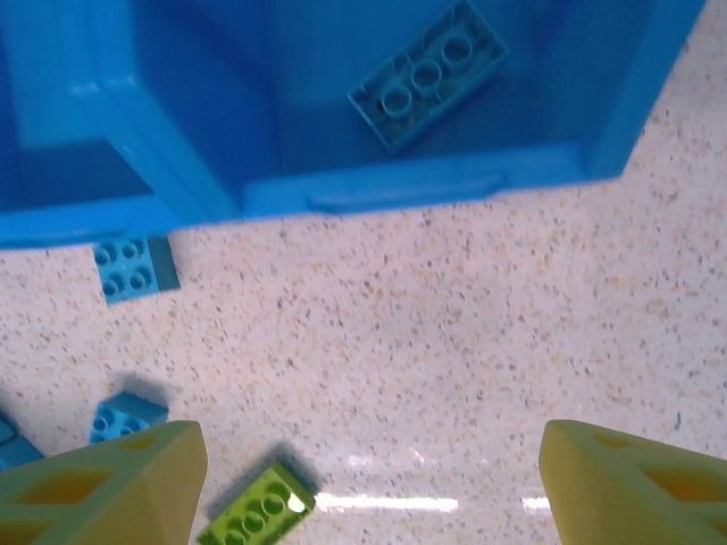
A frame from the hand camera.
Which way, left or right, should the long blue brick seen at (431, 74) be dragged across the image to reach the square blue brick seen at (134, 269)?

left

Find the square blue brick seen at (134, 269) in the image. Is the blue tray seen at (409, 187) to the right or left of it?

right

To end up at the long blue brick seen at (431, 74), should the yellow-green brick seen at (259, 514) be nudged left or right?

right

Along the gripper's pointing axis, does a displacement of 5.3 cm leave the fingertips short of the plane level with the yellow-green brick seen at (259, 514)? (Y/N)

Y

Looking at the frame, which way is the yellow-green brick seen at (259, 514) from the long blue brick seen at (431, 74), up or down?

down

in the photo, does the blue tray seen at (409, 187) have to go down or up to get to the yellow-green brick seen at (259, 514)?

down

